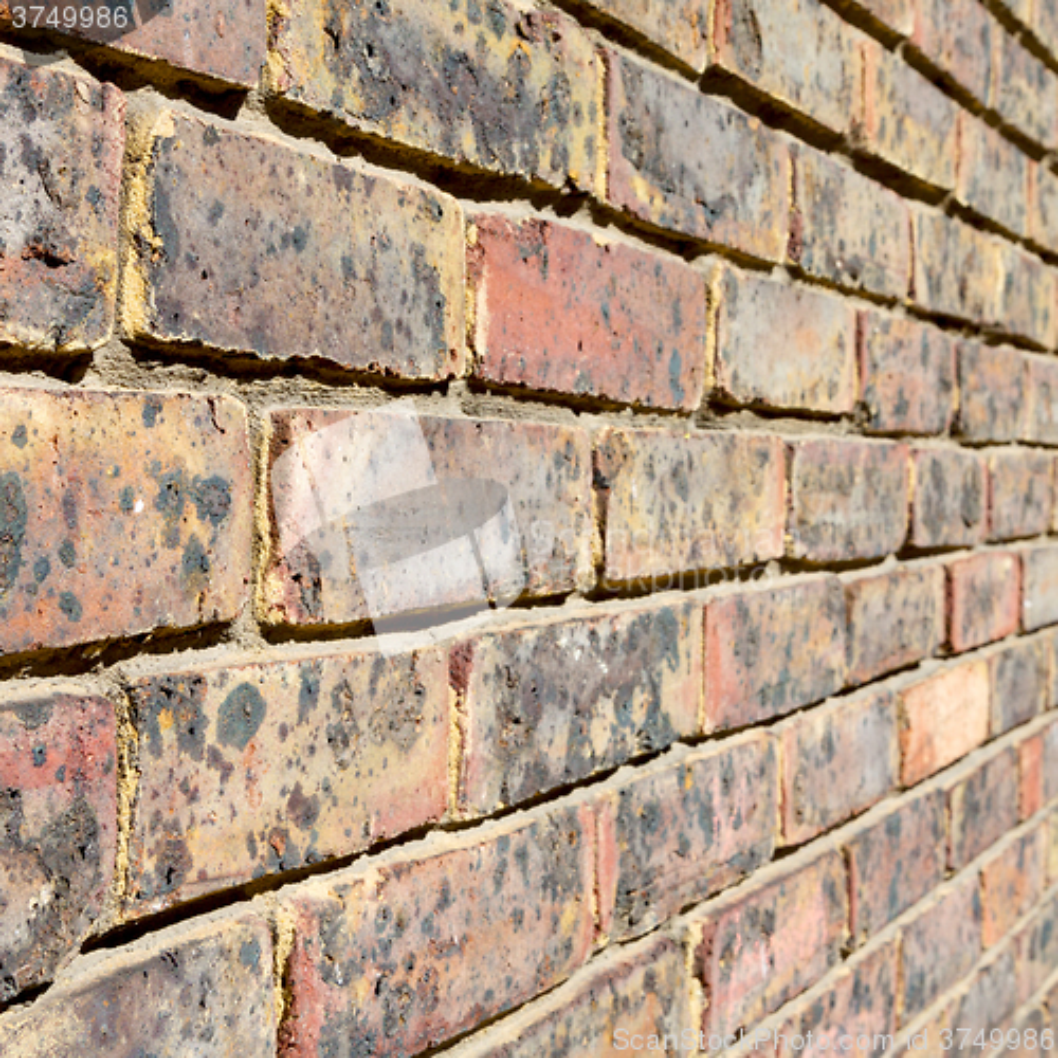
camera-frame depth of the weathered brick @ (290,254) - 610 millimeters.
